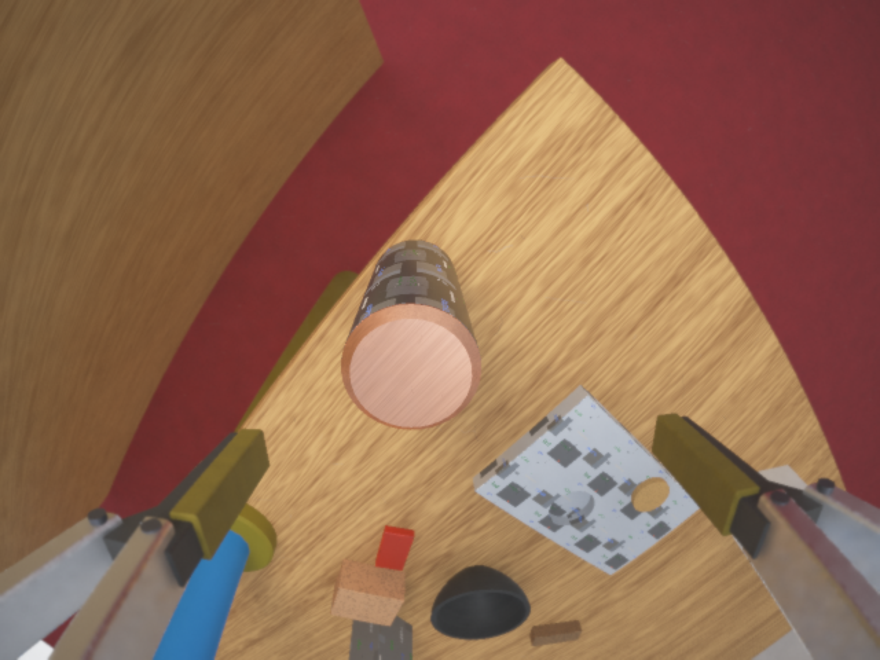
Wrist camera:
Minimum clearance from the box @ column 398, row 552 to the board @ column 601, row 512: 7.7 centimeters
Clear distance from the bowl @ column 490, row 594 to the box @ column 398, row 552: 4.0 centimeters
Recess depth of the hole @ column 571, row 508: 1.2 centimeters
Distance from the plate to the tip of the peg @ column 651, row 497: 0.7 centimeters
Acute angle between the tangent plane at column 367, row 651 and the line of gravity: 0°
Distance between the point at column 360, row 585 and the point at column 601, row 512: 22.6 centimeters
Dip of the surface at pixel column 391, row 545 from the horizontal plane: 1°
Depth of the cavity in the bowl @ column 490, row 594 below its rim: 4.3 centimeters
